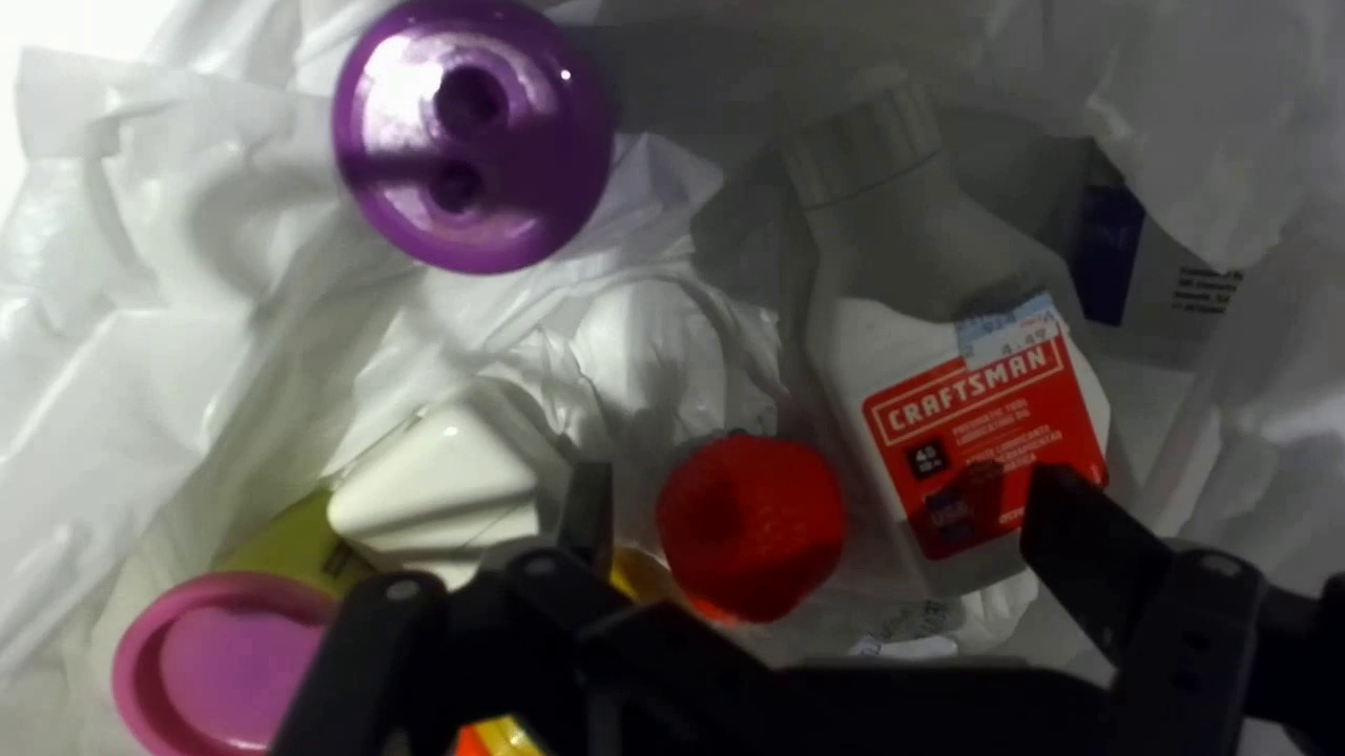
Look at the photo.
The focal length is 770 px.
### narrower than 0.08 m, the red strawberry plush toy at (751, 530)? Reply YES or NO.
YES

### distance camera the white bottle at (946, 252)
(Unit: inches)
6.3 in, roughly.

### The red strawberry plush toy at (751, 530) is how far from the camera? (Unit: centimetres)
Approximately 17.0 cm.

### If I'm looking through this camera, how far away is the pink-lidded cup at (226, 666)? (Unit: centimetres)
15.6 cm.

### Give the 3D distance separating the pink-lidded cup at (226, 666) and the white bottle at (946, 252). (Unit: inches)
Estimated: 6.7 in.

